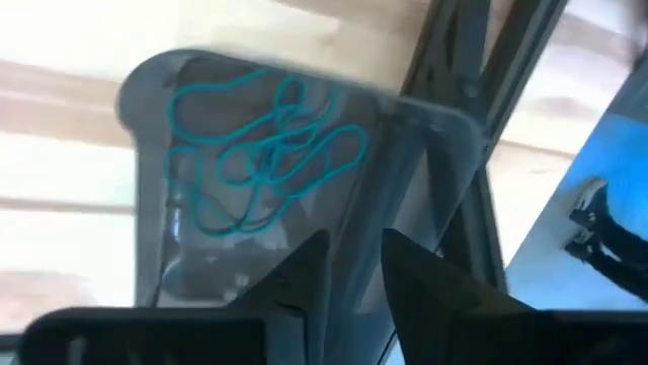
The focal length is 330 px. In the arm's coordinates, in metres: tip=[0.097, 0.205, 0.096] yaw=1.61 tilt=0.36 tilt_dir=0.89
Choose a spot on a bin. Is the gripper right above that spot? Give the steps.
Bin: pixel (163, 92)
Where the gripper would land: (293, 115)
Gap right in the picture: about -0.068 m
Gap up in the picture: about 0.020 m
Picture right, in the arm's axes = (cos(yaw), sin(yaw)) = (cos(1.61), sin(1.61)) = (-0.039, 0.999)
Picture up, in the arm's axes = (-sin(yaw), cos(yaw)) = (-0.999, -0.039)
Move = gap right * picture right + gap up * picture up = -0.068 * (-0.039, 0.999) + 0.020 * (-0.999, -0.039) = (-0.017, -0.069) m
New position = tip + move = (0.097, 0.205) + (-0.017, -0.069) = (0.080, 0.136) m
Distance to move = sqrt((-0.017)^2 + (-0.069)^2) = 0.071 m
Lined up (within 0.02 m)? 0.071 >= 0.02, so no
